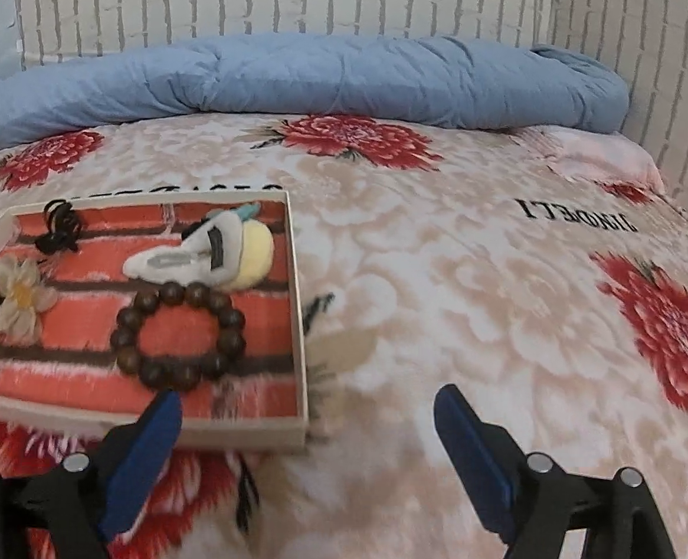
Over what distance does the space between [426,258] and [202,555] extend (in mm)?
284

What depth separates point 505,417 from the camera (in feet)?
0.67

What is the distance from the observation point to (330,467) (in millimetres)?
180

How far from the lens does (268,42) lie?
0.67 meters

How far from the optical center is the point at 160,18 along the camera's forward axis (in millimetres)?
780

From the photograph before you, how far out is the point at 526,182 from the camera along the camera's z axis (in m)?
0.53

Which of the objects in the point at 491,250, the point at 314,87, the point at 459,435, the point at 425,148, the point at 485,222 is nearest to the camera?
the point at 459,435

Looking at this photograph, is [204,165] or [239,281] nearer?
[239,281]

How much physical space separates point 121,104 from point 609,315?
0.86 m

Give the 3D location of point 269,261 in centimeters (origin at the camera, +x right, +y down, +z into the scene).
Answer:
(-5.4, -1.3, 25.8)

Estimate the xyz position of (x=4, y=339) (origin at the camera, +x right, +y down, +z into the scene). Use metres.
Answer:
(-0.266, 0.047, 0.190)

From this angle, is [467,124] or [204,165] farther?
[467,124]

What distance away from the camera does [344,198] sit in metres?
0.39

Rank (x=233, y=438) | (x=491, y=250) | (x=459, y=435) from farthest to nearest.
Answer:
(x=491, y=250) > (x=233, y=438) > (x=459, y=435)

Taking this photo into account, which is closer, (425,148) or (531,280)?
(531,280)

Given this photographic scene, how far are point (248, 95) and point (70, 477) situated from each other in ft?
2.30

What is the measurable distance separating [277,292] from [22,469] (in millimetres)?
229

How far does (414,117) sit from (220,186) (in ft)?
1.51

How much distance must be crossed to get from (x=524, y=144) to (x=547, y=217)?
0.35 m

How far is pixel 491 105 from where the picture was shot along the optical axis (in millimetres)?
662

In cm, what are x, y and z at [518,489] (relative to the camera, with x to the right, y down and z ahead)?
(4.2, 4.8, 6.7)

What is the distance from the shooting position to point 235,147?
0.50 m

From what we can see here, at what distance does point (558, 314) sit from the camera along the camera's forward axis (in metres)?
0.29
